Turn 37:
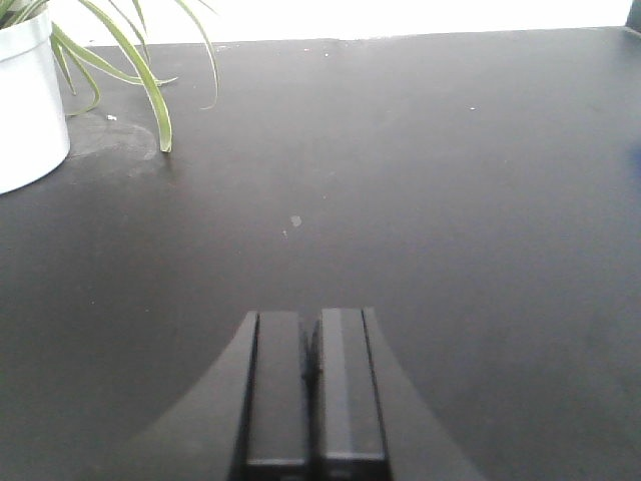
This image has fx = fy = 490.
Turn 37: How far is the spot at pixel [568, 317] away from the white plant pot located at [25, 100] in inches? 16.8 inches.
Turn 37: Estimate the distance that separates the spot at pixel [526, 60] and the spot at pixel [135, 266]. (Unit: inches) 22.1 inches.
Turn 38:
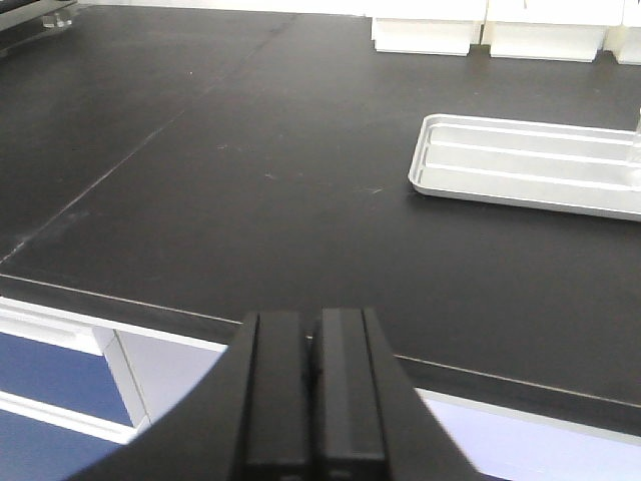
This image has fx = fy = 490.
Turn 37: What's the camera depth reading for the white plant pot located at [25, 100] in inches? 15.8 inches.
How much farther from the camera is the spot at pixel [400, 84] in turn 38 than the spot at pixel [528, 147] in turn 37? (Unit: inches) 5.7 inches.
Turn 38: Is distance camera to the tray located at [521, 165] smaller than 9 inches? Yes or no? No.
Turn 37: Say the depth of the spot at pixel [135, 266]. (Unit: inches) 13.5 inches.
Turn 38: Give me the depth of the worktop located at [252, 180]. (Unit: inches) 17.0 inches.
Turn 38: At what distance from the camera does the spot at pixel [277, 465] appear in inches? 2.8 inches.
